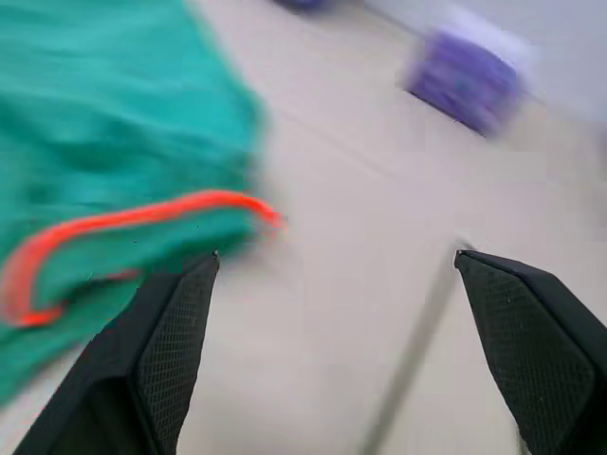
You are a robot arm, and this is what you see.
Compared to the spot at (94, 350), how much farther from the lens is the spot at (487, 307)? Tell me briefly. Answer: Just about 2.8 cm.
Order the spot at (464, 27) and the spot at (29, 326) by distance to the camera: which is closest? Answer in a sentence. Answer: The spot at (29, 326) is in front.
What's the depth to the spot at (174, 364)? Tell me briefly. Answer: 7.1 cm from the camera.
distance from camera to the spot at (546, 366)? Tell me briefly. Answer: Approximately 6.7 cm.
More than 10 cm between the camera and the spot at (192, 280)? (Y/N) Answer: N.
